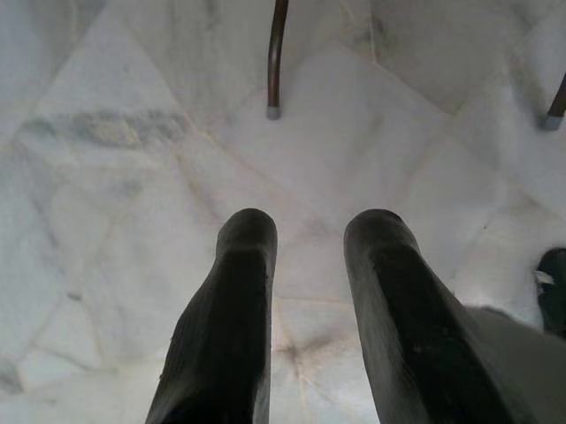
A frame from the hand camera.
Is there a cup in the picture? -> No, there is no cup in view.
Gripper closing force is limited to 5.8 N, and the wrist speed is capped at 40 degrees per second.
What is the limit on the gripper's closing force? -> 5.8 N
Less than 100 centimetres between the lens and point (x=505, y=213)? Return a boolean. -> true
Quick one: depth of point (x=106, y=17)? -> Close to 74.9 centimetres.
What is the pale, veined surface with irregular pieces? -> A marble-like stone floor
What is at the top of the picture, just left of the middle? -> It is a thin brown leg with a grey tip, perhaps from a piece of furniture.
